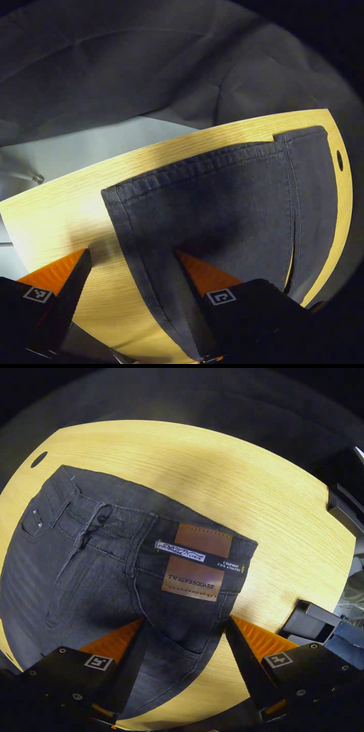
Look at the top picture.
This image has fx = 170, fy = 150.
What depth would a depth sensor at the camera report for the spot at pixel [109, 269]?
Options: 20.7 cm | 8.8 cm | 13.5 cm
13.5 cm
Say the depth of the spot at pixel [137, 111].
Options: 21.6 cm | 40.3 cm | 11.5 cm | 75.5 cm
75.5 cm
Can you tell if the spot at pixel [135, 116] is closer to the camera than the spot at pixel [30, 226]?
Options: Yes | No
No
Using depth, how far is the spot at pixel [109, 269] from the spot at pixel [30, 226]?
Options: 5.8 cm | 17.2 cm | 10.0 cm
10.0 cm
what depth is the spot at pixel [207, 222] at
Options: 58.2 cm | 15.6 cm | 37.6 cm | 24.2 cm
15.6 cm
